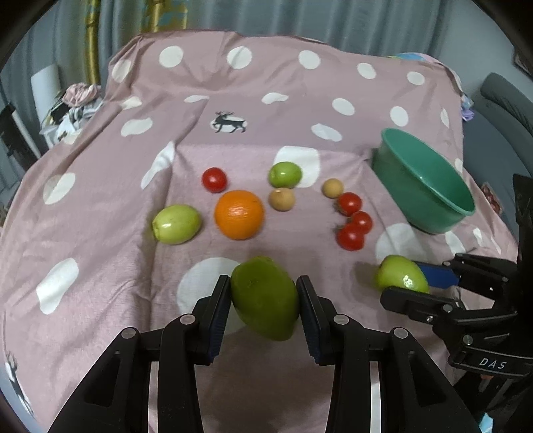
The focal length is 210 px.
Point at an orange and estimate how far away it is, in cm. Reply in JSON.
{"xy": [239, 212], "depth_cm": 17.4}
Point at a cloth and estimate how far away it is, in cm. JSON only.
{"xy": [102, 265], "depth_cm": 12.8}
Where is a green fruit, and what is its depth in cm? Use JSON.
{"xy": [263, 290], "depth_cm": 9.8}
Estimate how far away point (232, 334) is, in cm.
14.1
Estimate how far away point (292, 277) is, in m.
0.182
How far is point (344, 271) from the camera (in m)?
0.191
